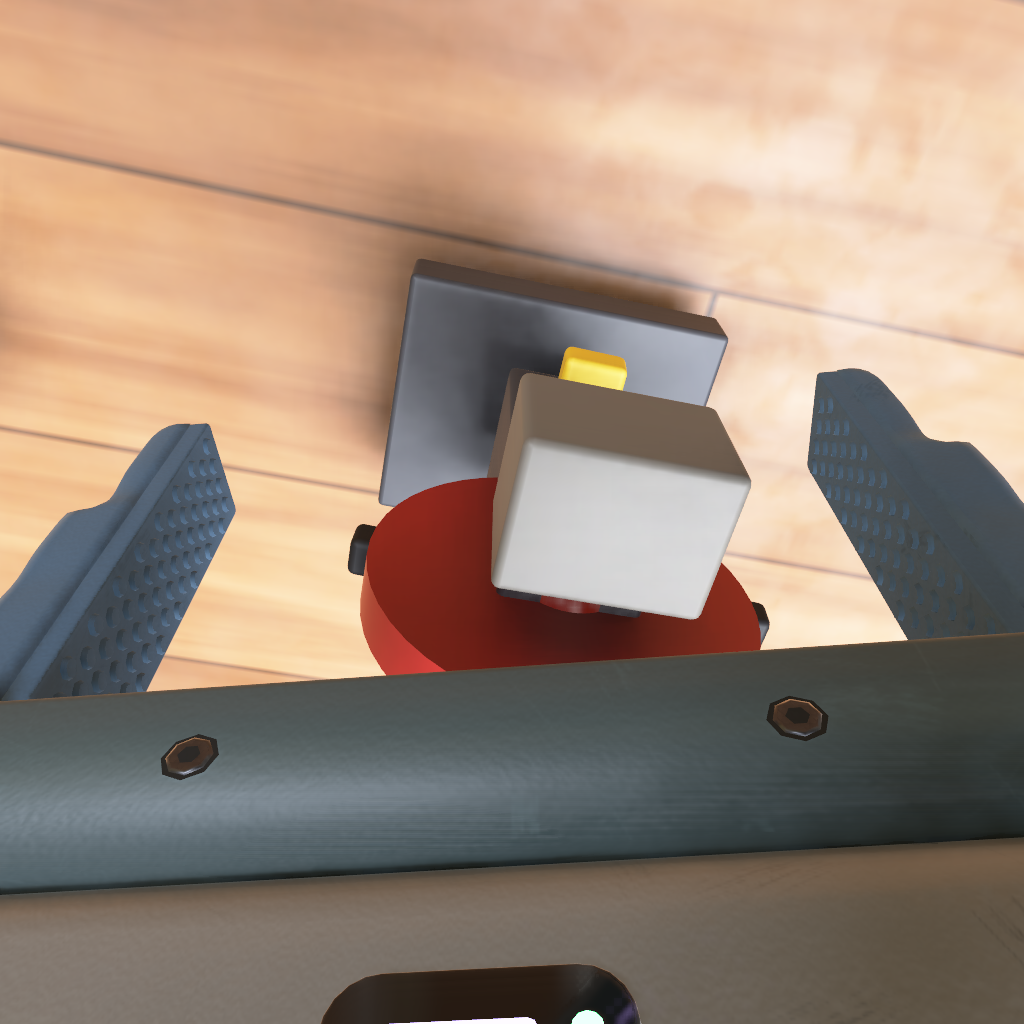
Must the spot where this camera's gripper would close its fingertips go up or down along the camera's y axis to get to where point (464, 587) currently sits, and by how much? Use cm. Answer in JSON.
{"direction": "down", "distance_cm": 3.1}

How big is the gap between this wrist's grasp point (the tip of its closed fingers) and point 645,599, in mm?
44

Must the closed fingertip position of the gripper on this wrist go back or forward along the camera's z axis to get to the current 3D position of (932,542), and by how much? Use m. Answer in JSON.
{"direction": "back", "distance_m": 0.051}

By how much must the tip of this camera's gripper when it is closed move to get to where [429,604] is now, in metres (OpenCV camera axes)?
(-0.019, 0.034, 0.034)

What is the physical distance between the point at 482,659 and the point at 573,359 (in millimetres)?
97

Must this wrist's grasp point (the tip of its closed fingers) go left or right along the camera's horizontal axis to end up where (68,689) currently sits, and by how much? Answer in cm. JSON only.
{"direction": "left", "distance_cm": 5.6}

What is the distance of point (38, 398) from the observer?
0.343 m

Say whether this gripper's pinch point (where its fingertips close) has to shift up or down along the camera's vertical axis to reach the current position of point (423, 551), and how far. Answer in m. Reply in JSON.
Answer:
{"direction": "down", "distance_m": 0.023}

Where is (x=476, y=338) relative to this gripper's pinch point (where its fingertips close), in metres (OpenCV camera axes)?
(-0.012, -0.046, 0.130)

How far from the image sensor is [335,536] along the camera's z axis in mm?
377

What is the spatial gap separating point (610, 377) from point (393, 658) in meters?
0.103

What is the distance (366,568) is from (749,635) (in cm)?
9.5

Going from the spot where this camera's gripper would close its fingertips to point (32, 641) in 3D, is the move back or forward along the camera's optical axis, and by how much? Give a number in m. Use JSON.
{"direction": "back", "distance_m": 0.055}

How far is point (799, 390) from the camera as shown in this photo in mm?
343

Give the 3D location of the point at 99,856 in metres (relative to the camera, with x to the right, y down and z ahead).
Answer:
(-0.031, 0.026, 0.065)

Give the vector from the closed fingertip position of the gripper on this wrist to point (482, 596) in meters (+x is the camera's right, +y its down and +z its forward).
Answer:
(-0.007, 0.033, 0.041)

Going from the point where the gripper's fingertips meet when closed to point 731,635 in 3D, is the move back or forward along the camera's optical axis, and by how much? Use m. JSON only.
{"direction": "forward", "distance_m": 0.048}

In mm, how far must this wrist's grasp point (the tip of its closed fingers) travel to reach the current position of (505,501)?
16

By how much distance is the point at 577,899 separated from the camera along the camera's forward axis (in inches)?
2.27

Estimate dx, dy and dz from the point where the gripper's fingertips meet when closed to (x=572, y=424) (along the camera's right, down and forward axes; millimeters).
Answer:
(12, -4, 5)
